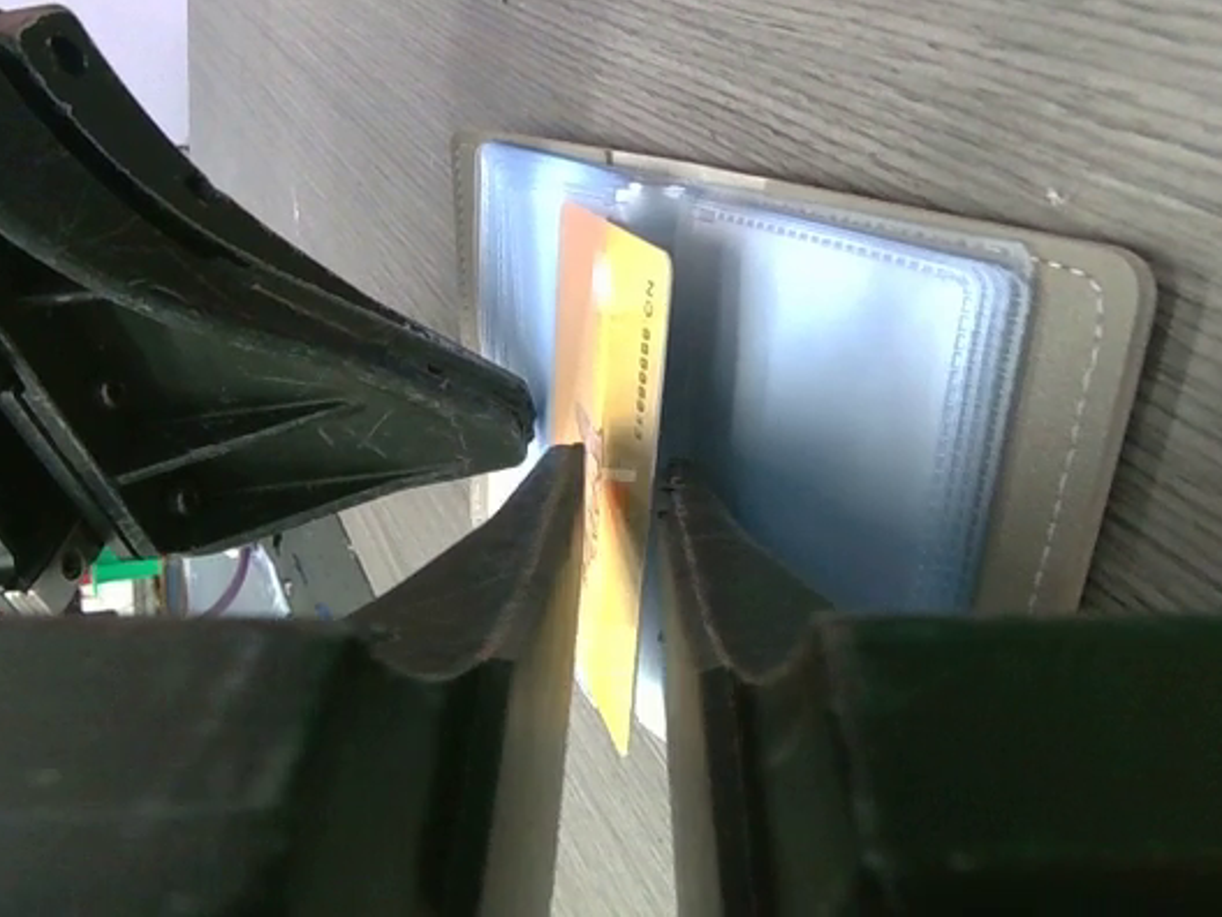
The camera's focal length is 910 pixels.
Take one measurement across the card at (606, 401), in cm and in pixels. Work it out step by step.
Real span ≈ 8.4 cm
Opposite edges: (589, 696), (617, 229)
Span in pixels = √((617 - 589)² + (696 - 229)²) = 468 px
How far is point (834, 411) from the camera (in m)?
0.129
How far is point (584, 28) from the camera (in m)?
0.182
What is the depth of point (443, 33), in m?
0.243
